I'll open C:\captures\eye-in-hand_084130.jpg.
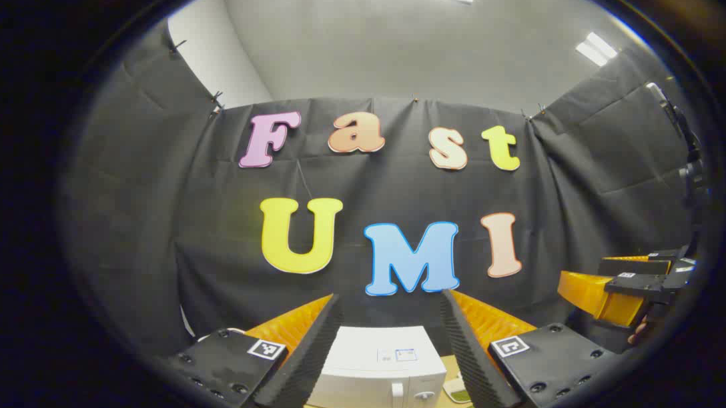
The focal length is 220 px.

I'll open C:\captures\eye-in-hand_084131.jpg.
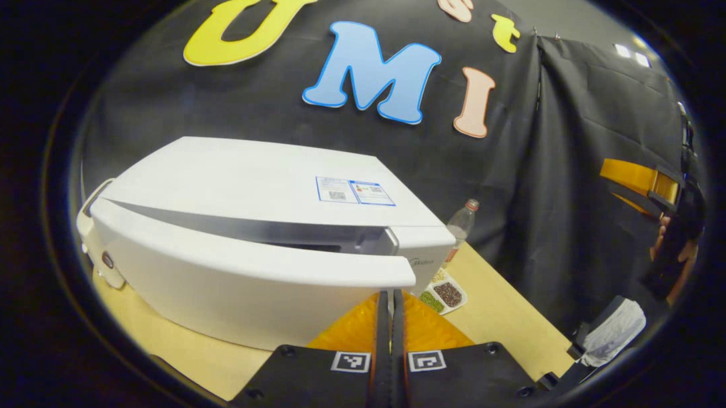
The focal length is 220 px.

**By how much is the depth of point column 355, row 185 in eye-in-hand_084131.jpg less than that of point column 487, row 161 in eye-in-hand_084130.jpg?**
23.2 in

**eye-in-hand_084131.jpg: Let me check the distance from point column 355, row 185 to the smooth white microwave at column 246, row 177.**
About 5.6 in

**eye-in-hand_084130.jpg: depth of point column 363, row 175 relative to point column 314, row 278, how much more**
About 4.7 in

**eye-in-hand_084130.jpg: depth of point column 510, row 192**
About 32.4 in

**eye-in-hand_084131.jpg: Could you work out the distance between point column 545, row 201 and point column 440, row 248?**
About 33.7 in

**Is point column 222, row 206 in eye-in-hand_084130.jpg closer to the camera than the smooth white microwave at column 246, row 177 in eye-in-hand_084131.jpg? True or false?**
False

